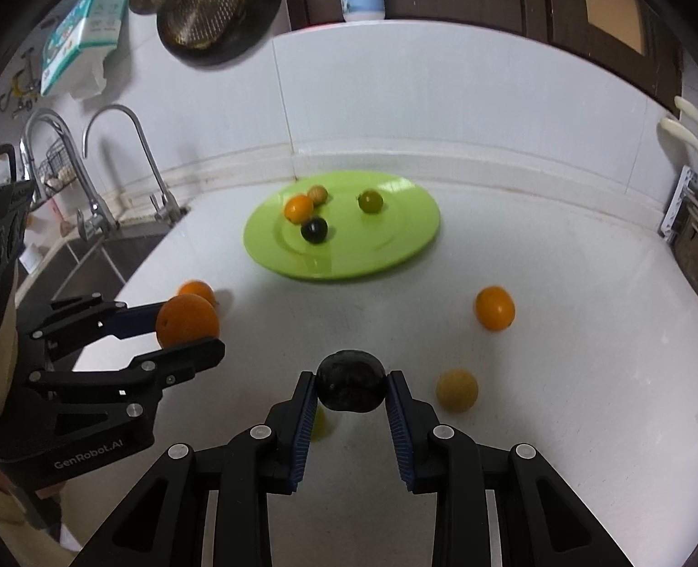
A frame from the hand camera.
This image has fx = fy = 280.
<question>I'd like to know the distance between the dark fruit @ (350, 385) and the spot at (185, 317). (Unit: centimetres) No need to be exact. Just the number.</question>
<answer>9</answer>
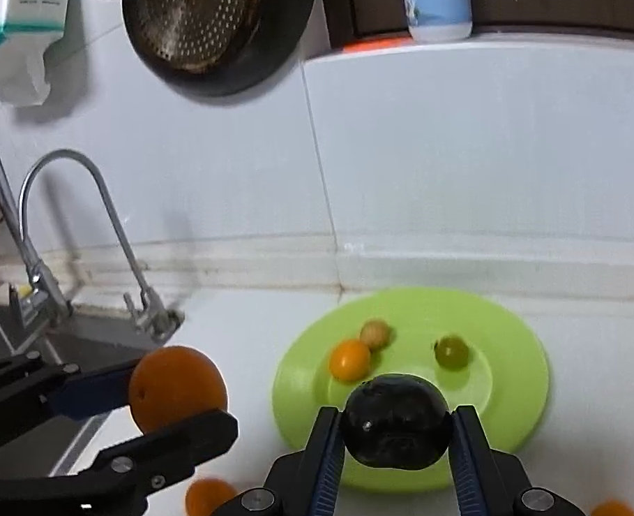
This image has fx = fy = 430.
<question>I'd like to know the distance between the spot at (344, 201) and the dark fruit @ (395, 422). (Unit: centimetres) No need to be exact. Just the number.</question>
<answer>35</answer>
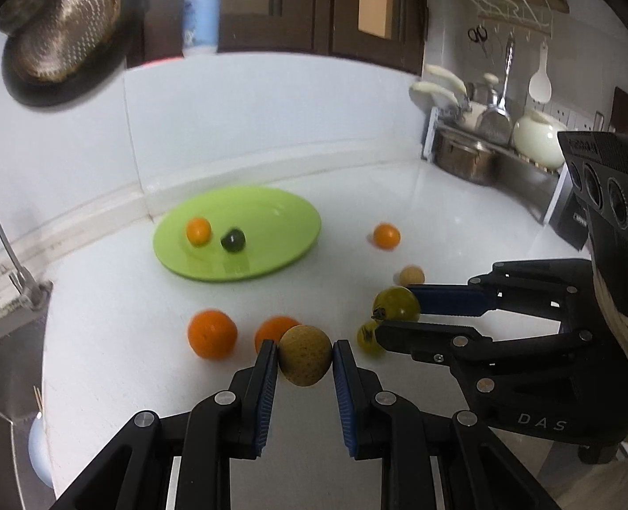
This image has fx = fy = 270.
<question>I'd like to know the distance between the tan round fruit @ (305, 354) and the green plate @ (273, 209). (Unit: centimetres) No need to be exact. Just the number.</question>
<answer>31</answer>
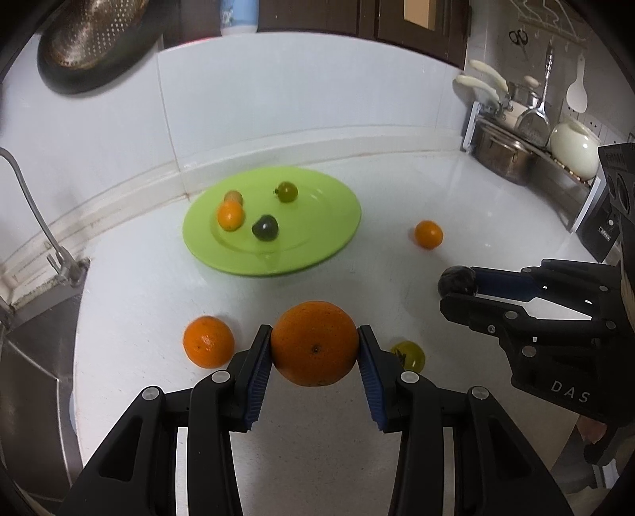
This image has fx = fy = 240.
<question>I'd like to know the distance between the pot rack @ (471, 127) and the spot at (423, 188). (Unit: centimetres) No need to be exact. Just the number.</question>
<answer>36</answer>
